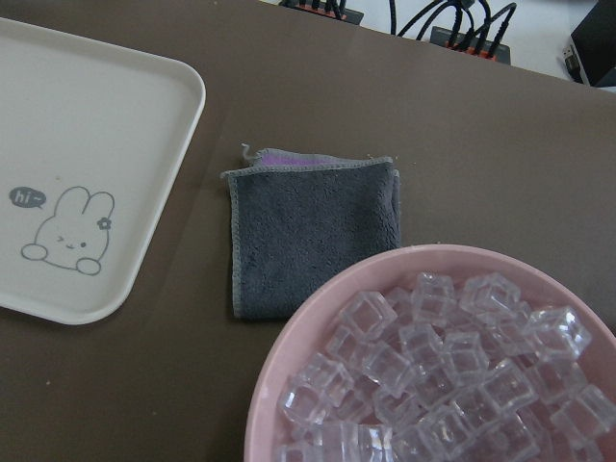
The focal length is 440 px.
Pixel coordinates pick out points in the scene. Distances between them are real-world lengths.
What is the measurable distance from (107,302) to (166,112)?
0.159m

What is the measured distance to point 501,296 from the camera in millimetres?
239

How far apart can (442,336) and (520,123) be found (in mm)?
222

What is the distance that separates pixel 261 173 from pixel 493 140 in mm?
197

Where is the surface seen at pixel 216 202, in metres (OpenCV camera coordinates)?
(-0.072, -0.021, 0.344)

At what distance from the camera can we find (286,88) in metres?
0.379

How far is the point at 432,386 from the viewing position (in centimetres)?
25.5

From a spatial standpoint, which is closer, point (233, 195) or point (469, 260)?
point (469, 260)

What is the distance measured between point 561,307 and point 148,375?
25.8 centimetres

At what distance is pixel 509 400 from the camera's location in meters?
0.249

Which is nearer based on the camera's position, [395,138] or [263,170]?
[263,170]

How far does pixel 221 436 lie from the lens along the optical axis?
0.292 m

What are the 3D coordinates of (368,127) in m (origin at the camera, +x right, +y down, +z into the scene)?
(0.049, -0.085, 0.372)

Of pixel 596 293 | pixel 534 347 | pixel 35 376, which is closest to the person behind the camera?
pixel 534 347

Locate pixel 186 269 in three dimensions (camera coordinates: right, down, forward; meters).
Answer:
(-0.090, 0.029, 0.327)

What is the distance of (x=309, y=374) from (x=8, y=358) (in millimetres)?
208

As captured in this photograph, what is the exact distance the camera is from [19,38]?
379 millimetres

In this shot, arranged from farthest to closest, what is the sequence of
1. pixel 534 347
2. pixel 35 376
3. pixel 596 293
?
pixel 596 293
pixel 35 376
pixel 534 347

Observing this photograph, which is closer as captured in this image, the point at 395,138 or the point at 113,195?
the point at 113,195

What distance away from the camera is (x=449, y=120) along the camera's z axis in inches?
14.88

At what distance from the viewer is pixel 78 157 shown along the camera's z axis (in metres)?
0.349

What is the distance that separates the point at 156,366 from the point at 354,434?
0.142 meters

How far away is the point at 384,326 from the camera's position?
25.6cm
